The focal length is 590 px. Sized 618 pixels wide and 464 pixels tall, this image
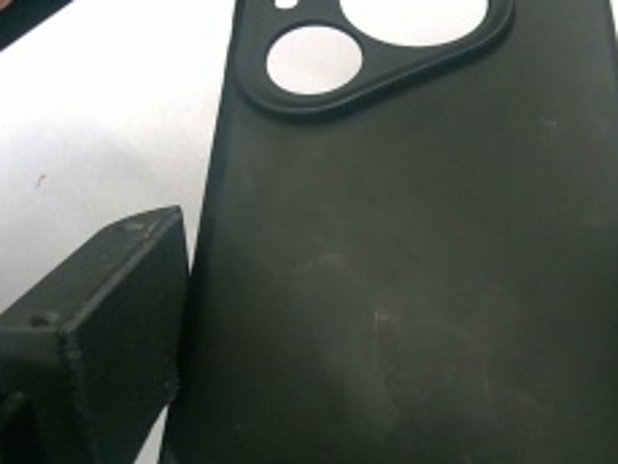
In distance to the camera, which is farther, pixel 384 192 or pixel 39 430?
pixel 384 192

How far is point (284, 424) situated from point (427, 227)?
0.04 m

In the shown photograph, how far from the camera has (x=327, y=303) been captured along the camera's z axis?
0.286ft

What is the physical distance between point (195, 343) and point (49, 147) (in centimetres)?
26.4

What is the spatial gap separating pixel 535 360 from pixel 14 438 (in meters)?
0.07

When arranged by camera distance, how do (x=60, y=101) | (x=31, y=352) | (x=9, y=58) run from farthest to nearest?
(x=9, y=58) → (x=60, y=101) → (x=31, y=352)

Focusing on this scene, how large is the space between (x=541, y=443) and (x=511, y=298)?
21mm

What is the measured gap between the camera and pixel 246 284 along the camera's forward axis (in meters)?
0.09

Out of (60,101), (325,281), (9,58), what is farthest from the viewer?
(9,58)

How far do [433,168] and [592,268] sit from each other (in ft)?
0.10

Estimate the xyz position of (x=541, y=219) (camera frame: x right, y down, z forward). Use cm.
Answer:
(3.6, -0.2, 8.8)

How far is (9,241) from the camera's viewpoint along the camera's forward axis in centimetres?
28.3

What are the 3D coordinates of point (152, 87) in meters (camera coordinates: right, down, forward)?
(-0.080, -0.075, 0.320)

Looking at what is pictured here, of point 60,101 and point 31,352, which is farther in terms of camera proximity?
point 60,101

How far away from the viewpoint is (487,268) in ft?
0.28

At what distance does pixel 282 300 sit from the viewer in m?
0.09

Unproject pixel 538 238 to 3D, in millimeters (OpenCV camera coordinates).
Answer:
(35, 1, 87)

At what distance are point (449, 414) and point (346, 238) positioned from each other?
1.19 inches

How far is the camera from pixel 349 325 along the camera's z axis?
8.5 cm

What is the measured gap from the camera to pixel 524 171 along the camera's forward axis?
92 mm

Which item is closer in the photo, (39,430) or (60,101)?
(39,430)

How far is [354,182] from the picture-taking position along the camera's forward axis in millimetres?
95

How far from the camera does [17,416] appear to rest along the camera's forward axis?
6.6 cm
